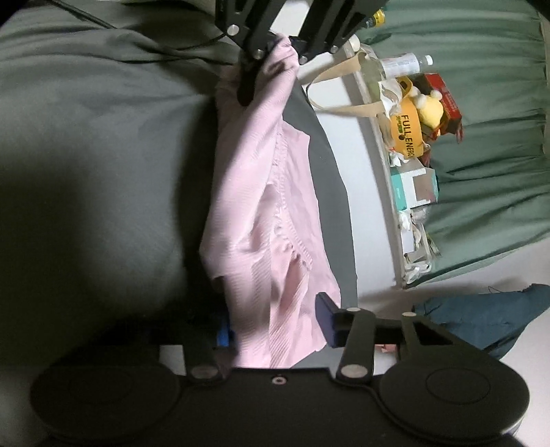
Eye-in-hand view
Input: between the point at (156, 155) and the point at (378, 177) which is further from camera
[A] the point at (378, 177) [B] the point at (156, 155)
Output: [A] the point at (378, 177)
Input: Distance of the point at (164, 75) from camera < 0.08 meters?
[A] Yes [B] No
Output: [B] No
Input: What's the range from the camera to the point at (476, 236)?
[A] 2.416 meters [B] 3.722 meters [C] 1.018 meters [D] 1.568 meters
Output: [C] 1.018 meters
Input: What's the depth to the point at (96, 413)?
[A] 0.034 meters [B] 0.009 meters [C] 0.017 meters
Output: [A] 0.034 meters
Input: Camera distance of the point at (192, 254)?
[A] 0.064 meters [B] 0.135 meters [C] 0.093 meters
Output: [B] 0.135 meters
Input: How far does the point at (316, 149) lie from the point of view of this shot?
[A] 0.271 meters [B] 0.497 meters
Output: [B] 0.497 meters
Input: what's the real distance the point at (378, 177) to the point at (156, 155)
[A] 0.751 meters [B] 0.392 meters [C] 0.204 meters [D] 1.439 meters
Output: [A] 0.751 meters
